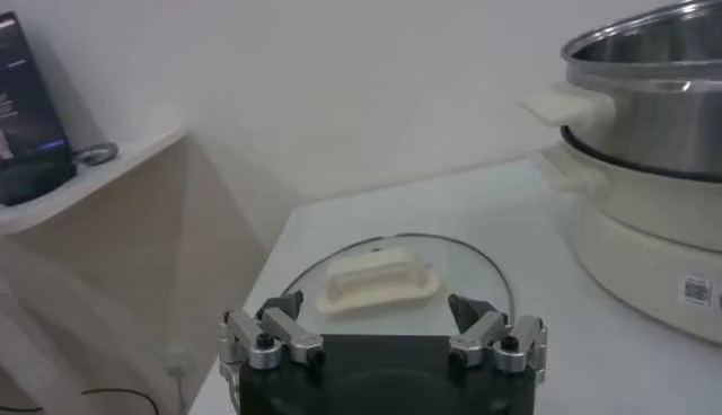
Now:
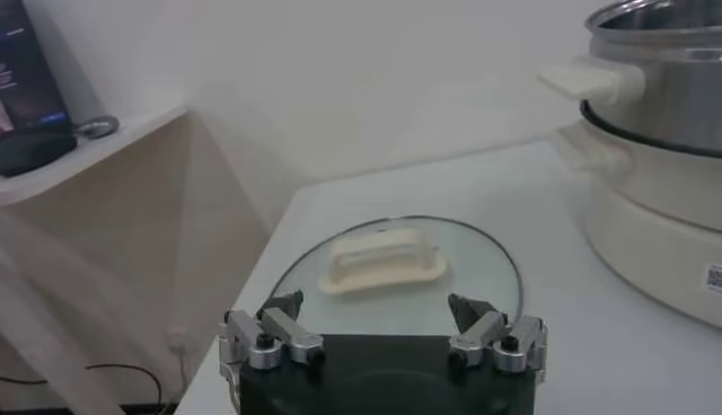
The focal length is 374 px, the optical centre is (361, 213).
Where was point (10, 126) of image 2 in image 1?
[10, 154]
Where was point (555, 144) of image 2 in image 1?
[539, 165]
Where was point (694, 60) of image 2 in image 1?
[659, 90]
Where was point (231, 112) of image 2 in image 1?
[228, 135]
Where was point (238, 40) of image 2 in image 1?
[234, 66]
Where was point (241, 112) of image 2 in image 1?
[238, 135]
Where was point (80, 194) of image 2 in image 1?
[78, 218]
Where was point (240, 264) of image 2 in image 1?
[238, 284]
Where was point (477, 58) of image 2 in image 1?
[465, 79]
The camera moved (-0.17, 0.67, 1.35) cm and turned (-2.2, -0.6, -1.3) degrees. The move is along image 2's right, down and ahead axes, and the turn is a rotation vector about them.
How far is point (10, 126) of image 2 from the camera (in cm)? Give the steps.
Match in image 1: (10, 154)
Lens distortion: small
Corrected for the turn = (10, 154) rotated by (2.2, 0.6, 1.3) degrees = (16, 132)
Parallax in x = 16 - 10 = 6 px, too small to triangulate
Depth by eye ≈ 71.1 cm
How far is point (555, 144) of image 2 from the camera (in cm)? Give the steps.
Match in image 1: (539, 165)
Lens distortion: small
Corrected for the turn = (539, 165) rotated by (2.2, 0.6, 1.3) degrees = (546, 154)
Parallax in y = 154 - 144 = 10 px
Pixels from centre = 154 - 213 = -59 px
Depth = (focal length × move down - pixels from centre × move ahead) / parallax = (374 × 0.67 - (-59) × 1.35) / 10 = (250.58 - (-79.65)) / 10 = 330.23 / 10 = 33.0 cm
